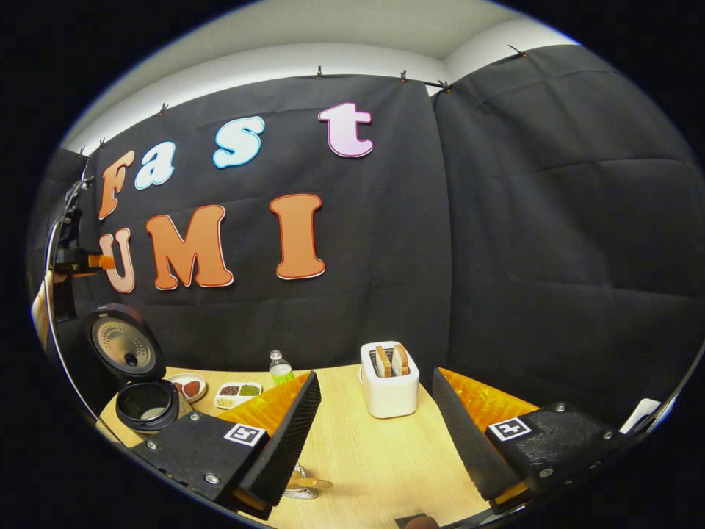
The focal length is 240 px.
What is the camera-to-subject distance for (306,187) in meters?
0.730

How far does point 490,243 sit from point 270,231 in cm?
72.2

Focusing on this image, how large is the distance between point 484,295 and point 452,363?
1.244 ft

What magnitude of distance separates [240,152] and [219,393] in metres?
0.933

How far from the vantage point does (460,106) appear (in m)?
0.667

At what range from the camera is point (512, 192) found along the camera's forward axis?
22.42 inches

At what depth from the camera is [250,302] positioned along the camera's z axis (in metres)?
0.753

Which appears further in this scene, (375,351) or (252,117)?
(252,117)

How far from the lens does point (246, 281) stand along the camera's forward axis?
74.3 cm

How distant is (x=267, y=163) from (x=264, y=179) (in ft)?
0.222

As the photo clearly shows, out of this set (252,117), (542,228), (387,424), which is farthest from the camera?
(252,117)

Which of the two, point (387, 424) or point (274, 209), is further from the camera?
point (274, 209)

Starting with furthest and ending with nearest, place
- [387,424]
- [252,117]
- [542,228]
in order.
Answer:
[252,117] → [542,228] → [387,424]

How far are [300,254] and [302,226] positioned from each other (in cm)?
10.3

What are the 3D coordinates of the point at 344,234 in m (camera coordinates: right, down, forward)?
(-0.028, -0.111, 0.768)

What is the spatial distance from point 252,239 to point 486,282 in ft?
2.622

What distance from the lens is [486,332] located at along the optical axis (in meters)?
0.690

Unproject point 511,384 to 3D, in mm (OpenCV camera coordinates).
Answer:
(534, 466, 565)

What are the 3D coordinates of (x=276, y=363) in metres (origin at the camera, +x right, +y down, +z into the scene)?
(-0.208, 0.295, 0.554)

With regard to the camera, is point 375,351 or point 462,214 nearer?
point 375,351

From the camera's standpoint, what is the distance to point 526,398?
493mm

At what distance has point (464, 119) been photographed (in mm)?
670

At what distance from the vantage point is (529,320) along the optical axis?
53.8 centimetres
